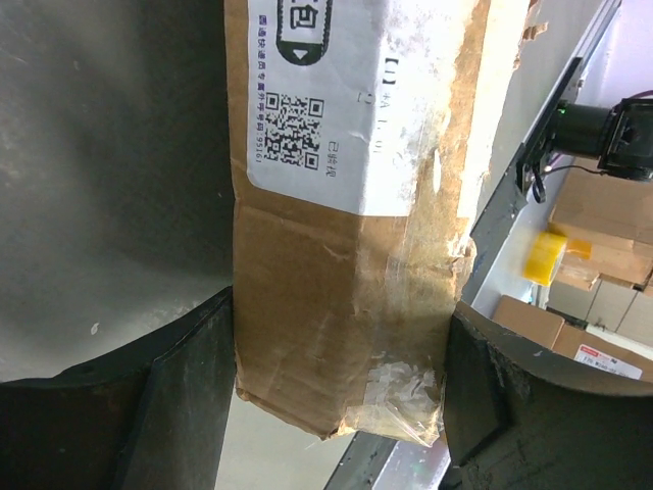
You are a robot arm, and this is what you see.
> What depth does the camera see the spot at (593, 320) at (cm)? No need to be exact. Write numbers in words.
Four hundred forty centimetres.
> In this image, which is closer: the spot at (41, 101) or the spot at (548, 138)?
The spot at (41, 101).
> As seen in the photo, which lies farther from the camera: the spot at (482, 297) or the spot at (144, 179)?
The spot at (482, 297).
